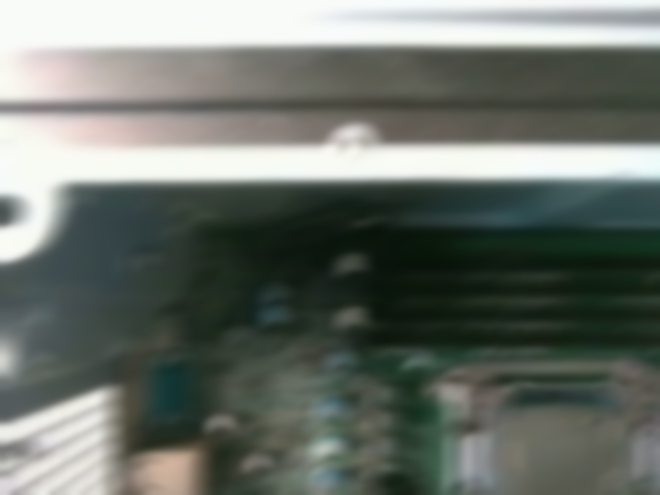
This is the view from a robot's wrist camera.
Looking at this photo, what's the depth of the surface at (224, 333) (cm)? That's 22.4 centimeters.
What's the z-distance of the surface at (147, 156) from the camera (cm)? The surface at (147, 156) sits about 7.8 centimeters away.
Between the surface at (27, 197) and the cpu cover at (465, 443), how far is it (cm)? That's roughly 18.4 centimeters.
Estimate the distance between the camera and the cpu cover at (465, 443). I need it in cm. The depth is 20.9 centimeters.
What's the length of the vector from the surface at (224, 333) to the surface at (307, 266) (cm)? Straight line: 4.4 centimeters.
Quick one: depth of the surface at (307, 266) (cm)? I'd say 22.4 centimeters.
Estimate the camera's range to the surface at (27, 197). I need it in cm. The depth is 8.0 centimeters.
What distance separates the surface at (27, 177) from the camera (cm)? Depth: 7.9 centimeters.
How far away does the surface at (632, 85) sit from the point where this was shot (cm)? It's 7.3 centimeters away.
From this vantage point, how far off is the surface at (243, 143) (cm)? About 7.7 centimeters from the camera.
